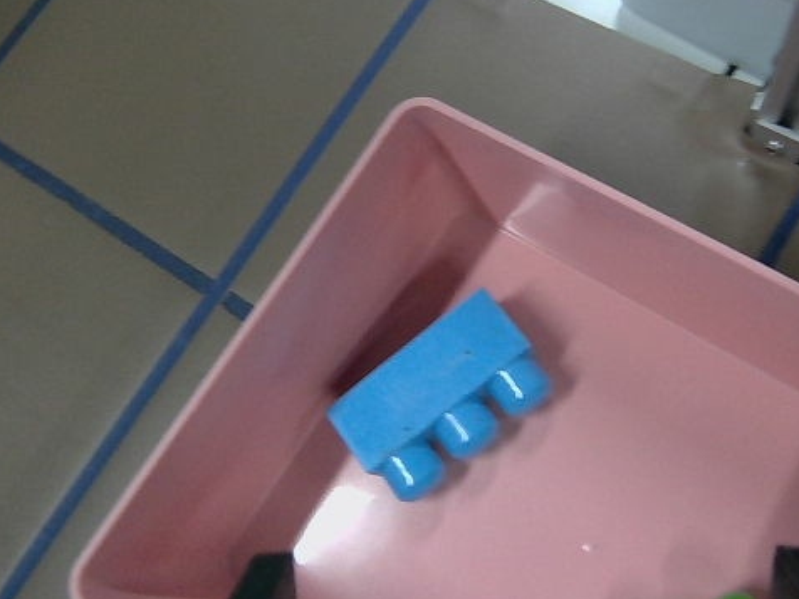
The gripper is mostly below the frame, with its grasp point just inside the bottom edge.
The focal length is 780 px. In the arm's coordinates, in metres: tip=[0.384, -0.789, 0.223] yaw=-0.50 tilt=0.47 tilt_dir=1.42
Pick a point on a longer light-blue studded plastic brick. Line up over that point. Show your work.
Longer light-blue studded plastic brick: pixel (425, 396)
Where the gripper would land: (582, 567)
Gap right in the picture ~ -0.065 m
Gap up in the picture ~ 0.075 m
Picture right, in the arm's axes = (cos(yaw), sin(yaw)) = (cos(-0.50), sin(-0.50)) = (0.878, -0.479)
Picture up, in the arm's axes = (-sin(yaw), cos(yaw)) = (0.479, 0.878)
Move = gap right * picture right + gap up * picture up = -0.065 * (0.878, -0.479) + 0.075 * (0.479, 0.878) = (-0.021, 0.097) m
Goal = tip + move = (0.384, -0.789) + (-0.021, 0.097) = (0.363, -0.692) m
Distance to move = sqrt((-0.021)**2 + 0.097**2) = 0.099 m
Lined up already (within 0.02 m)? 0.099 >= 0.02, so no
